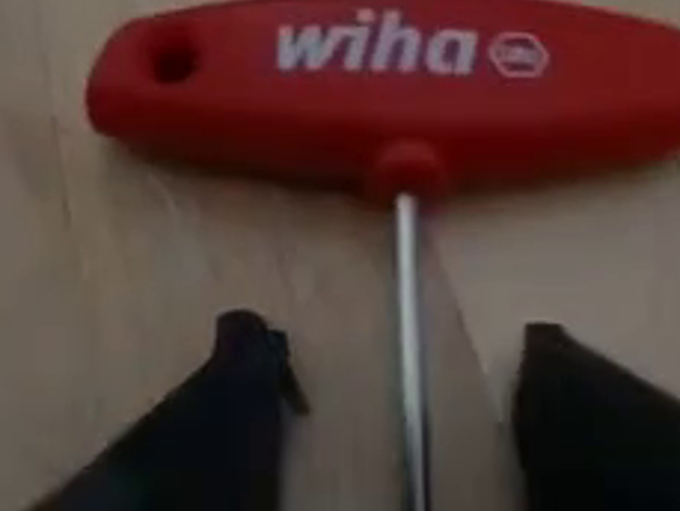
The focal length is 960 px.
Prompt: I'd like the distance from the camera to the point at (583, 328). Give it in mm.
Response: about 112 mm

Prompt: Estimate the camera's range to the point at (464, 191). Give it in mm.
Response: about 119 mm

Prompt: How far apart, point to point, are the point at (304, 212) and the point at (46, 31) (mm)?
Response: about 46 mm

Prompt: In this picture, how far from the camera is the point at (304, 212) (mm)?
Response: about 118 mm

